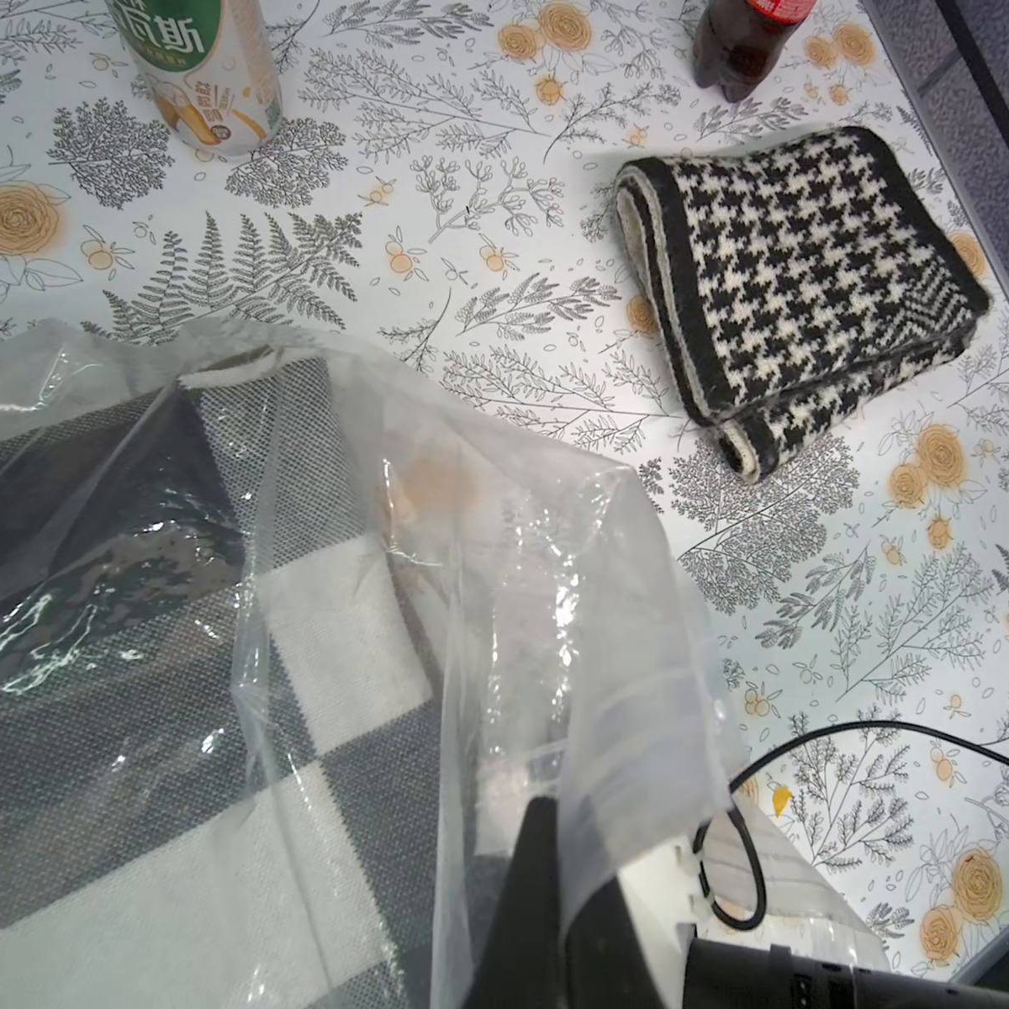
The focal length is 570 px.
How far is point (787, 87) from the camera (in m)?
0.454
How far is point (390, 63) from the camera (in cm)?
36.6
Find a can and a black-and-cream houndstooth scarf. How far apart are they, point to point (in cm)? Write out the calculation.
Can: at (198, 44), depth ≈ 25.7 cm
Black-and-cream houndstooth scarf: at (814, 292), depth ≈ 35.7 cm
Offset in the image plane ≈ 33.4 cm
Depth offset = 35.7 - 25.7 = 10.0 cm
Distance = sqrt(offset in the image plane^2 + depth offset^2) = sqrt(33.4^2 + 10.0^2) = 34.9 cm
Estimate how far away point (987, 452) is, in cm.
43.1
